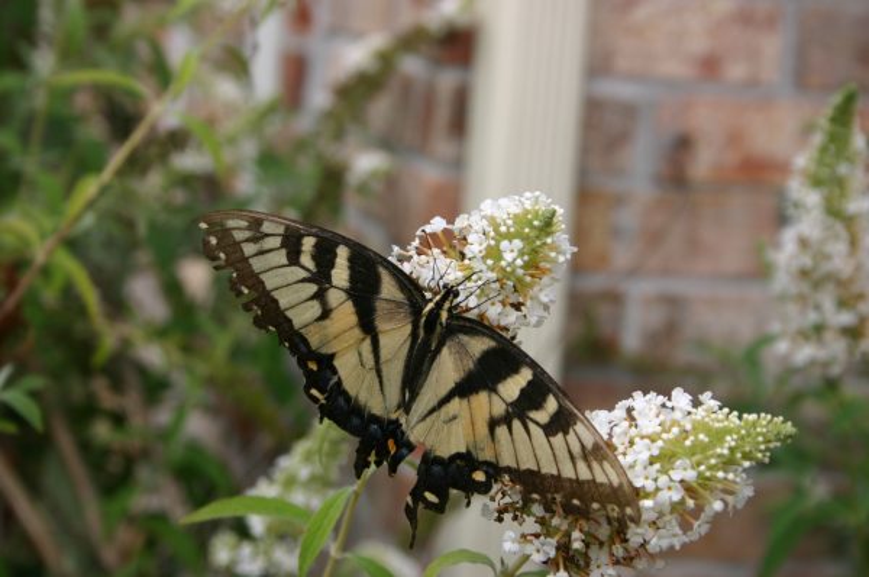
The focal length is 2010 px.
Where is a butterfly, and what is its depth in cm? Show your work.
Location: (413, 371)
Endpoints: (200, 223), (622, 519)
Apparent span = √((622 - 200)² + (519 - 223)²) = 515 px
Real span ≈ 10.0 cm
Distance = focal length · real span / apparent span = 2010 · 10.0 / 515 = 39.0 cm
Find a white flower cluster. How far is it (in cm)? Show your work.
Location: (494, 260)
Endpoints: (393, 260), (569, 255)
Apparent span = √((569 - 393)² + (260 - 255)²) = 176 px
Real span ≈ 3.3 cm
Distance = focal length · real span / apparent span = 2010 · 3.3 / 176 = 37.7 cm
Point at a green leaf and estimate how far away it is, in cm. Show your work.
Location: (248, 509)
Endpoints: (181, 519), (306, 509)
Apparent span = √((306 - 181)² + (519 - 509)²) = 125 px
Real span ≈ 2.5 cm
Distance = focal length · real span / apparent span = 2010 · 2.5 / 125 = 40.2 cm
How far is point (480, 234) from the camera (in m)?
0.379
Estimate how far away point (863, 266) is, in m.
0.527
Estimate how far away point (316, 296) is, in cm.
39.5
